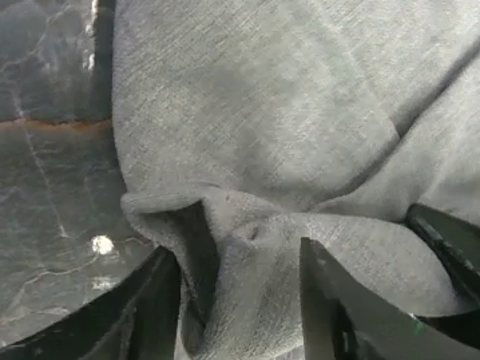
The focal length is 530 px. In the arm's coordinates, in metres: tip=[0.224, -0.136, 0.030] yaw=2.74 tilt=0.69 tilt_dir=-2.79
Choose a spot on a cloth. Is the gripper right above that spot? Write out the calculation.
Cloth: pixel (354, 42)
Where the gripper would land: (239, 253)
Offset right in the image ≈ 0.058 m
Offset up in the image ≈ 0.051 m
Image right, in the arm's axes = (cos(yaw), sin(yaw)) = (cos(2.74), sin(2.74)) = (-0.920, 0.391)
Image up, in the arm's axes = (-sin(yaw), cos(yaw)) = (-0.391, -0.920)
Move = offset right × image right + offset up × image up = 0.058 × (-0.920, 0.391) + 0.051 × (-0.391, -0.920) = (-0.073, -0.024) m
New position = tip + move = (0.224, -0.136) + (-0.073, -0.024) = (0.151, -0.160) m
Distance to move = √((-0.073)² + (-0.024)²) = 0.077 m
Lined up (within 0.02 m)? 0.077 ≥ 0.02, so no
